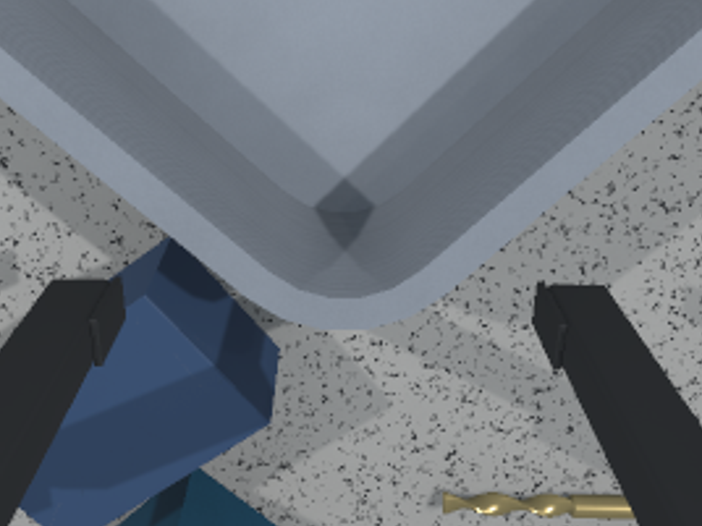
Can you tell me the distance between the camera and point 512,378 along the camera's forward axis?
218 millimetres

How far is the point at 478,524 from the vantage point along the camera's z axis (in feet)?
0.802

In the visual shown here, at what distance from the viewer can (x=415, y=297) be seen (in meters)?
0.152

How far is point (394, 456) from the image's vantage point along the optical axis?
0.231 m

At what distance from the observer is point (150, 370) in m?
0.176

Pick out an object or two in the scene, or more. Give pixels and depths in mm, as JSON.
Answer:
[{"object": "block", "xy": [155, 396], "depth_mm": 179}]
